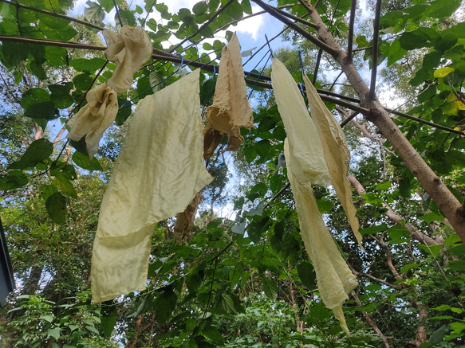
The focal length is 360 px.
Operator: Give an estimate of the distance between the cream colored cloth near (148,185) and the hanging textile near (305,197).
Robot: 0.394 m
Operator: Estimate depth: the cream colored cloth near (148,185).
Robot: 0.807 m
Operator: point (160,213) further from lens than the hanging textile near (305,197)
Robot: no
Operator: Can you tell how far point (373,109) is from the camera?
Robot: 1.176 m
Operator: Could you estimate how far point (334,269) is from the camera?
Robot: 0.875 m
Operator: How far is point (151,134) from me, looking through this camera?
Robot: 0.878 m
